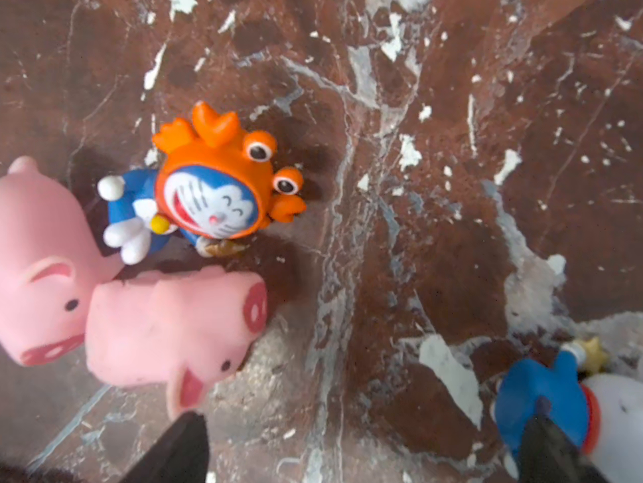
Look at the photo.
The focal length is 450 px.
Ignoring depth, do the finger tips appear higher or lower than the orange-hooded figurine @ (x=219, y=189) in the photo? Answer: lower
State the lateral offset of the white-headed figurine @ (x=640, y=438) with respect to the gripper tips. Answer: right: 2.6 inches
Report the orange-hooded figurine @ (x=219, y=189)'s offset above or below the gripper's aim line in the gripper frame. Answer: up: 1.4 inches
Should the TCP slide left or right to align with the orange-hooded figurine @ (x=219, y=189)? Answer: left
